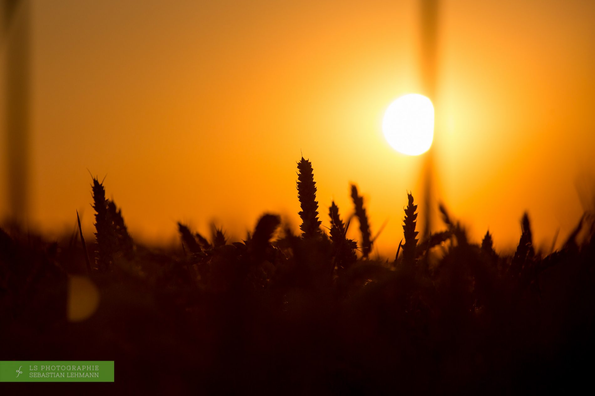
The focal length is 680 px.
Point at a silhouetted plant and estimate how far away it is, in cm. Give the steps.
Pixel: (103, 228)
Edges: (95, 177), (106, 270)
Apparent size = √((106 - 95)² + (270 - 177)²) = 94 px
Actual size ≈ 9.0 cm
Depth = focal length · actual size / apparent size = 680 · 9.0 / 94 = 65.1 cm
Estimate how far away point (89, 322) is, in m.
0.529
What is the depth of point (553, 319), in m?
0.490
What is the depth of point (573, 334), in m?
0.484
